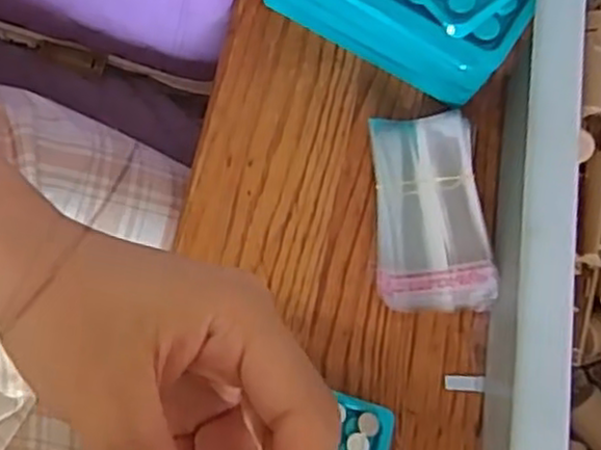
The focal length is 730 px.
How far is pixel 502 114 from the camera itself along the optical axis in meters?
0.45

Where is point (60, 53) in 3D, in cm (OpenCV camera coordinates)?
(-17.9, -12.9, 52.1)

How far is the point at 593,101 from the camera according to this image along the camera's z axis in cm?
35.0

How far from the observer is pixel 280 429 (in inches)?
6.61

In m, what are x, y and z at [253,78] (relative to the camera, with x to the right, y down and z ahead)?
(-0.029, -0.088, 0.434)

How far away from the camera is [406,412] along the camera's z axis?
40.5 cm

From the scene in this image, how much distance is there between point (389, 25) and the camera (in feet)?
1.19

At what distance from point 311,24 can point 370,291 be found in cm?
15.5

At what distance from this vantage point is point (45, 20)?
1.614 feet

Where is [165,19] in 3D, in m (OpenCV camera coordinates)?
(-0.087, -0.133, 0.456)

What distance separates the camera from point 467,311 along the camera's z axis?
420mm

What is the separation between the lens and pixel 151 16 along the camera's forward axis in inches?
17.89

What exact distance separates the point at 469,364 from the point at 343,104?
159 mm

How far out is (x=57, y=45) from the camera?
1.703 feet

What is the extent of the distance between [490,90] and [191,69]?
0.667ft
